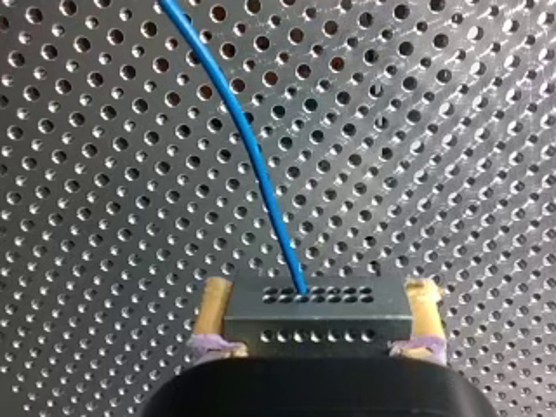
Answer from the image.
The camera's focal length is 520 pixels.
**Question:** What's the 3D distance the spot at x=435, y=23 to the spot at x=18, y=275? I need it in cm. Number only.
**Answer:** 31.8

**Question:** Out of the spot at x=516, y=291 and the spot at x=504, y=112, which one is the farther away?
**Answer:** spot at x=516, y=291

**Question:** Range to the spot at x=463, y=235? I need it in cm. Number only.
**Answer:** 34.6

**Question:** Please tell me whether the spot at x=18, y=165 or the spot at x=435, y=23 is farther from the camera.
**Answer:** spot at x=18, y=165

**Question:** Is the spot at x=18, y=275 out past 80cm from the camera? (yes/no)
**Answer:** No.

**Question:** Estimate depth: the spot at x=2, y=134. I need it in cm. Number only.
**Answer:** 33.3

